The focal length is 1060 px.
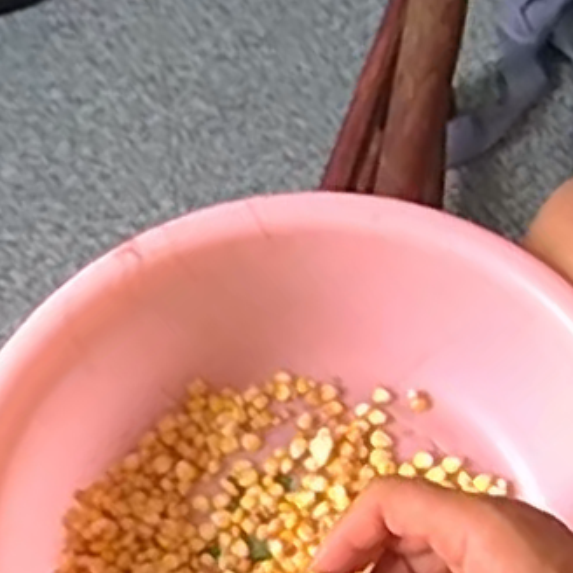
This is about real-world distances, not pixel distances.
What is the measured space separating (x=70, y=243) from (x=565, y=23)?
528 millimetres

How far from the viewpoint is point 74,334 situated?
49.9cm

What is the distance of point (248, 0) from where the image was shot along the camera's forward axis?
44.70 inches

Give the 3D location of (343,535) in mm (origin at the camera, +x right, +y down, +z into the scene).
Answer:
(22, 96, 402)

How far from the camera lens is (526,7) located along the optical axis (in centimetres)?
110.0

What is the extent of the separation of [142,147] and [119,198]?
0.06 metres

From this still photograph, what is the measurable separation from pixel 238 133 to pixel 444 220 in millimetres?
608

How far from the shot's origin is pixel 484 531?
0.37 meters

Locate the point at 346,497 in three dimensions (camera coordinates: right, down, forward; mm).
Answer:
(31, 108, 536)

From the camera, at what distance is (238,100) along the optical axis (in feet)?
3.58

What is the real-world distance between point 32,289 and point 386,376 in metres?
0.54

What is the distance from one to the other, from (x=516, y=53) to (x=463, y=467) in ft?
2.12

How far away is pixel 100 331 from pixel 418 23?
0.954 ft

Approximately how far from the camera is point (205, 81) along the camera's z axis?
1100mm

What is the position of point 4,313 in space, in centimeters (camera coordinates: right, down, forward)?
(-26.0, 2.7, 100.9)

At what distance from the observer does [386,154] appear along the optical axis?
25.26 inches

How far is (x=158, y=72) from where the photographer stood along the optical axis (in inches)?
43.61

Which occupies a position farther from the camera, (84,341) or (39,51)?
(39,51)

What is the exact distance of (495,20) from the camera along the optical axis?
1113 mm
